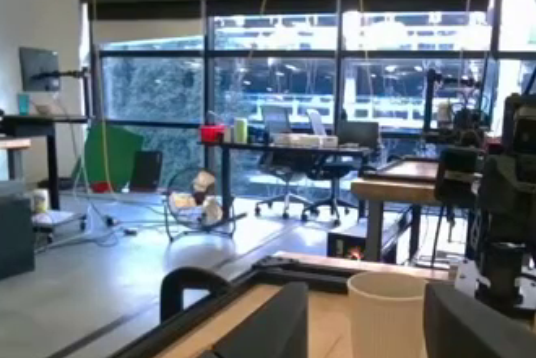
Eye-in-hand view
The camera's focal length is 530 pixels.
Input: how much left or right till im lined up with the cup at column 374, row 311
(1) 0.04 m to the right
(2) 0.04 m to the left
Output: (1)
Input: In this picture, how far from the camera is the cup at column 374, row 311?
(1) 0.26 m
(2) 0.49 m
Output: (2)
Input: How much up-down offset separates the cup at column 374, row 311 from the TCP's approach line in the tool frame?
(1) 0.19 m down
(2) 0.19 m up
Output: (1)
